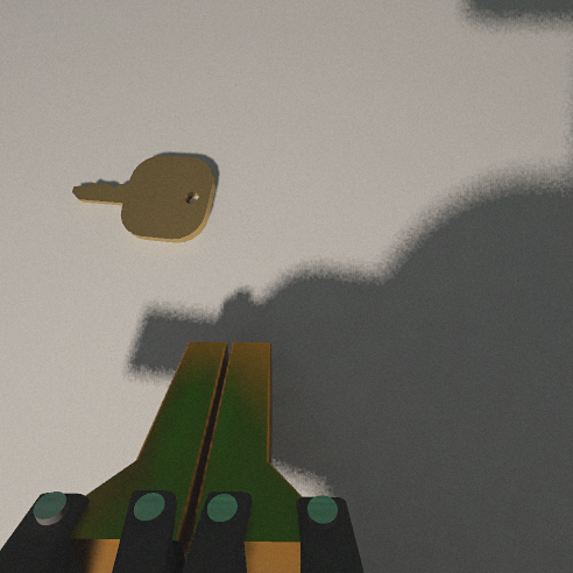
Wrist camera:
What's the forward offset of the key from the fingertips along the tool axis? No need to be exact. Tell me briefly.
4 centimetres or so.
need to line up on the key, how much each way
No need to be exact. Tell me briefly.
Approximately 2 centimetres to the left and 3 centimetres up.
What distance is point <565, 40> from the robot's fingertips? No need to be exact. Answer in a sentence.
I'd put it at 13 centimetres.
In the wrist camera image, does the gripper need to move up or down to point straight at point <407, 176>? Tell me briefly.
Needs to go up.
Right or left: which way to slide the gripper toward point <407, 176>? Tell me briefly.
Going by the photo, right.
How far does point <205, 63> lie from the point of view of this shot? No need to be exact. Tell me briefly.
Depth: 15 centimetres.
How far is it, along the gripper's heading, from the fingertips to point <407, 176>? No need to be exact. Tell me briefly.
4 centimetres forward.
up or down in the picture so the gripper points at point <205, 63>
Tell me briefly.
Should be up.
